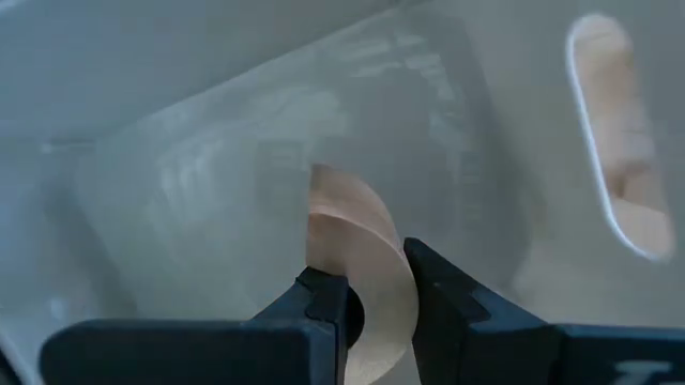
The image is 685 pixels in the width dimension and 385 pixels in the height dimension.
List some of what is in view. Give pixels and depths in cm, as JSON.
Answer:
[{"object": "tan wooden block", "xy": [359, 266], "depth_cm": 8.1}]

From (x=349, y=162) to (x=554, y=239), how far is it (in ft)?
0.31

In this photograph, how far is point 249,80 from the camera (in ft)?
0.46

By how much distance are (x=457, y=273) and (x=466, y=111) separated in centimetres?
7.8

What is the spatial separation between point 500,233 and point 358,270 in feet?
0.29

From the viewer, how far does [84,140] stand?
0.14 m

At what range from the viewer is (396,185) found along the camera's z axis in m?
0.14

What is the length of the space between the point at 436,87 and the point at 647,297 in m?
0.13

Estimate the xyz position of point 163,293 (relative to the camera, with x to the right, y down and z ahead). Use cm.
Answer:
(-8.5, 4.5, 16.1)

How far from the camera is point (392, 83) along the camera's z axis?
135 mm

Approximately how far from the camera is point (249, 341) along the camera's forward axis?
0.04 metres

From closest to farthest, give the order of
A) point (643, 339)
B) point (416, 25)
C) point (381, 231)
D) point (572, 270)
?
point (643, 339)
point (381, 231)
point (416, 25)
point (572, 270)

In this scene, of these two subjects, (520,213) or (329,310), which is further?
(520,213)

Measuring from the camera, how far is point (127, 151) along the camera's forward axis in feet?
0.48

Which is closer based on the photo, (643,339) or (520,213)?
(643,339)

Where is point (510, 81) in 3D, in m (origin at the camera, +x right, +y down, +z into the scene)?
(0.065, -0.045, 0.135)

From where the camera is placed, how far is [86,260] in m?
0.15

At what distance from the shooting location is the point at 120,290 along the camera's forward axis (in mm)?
159
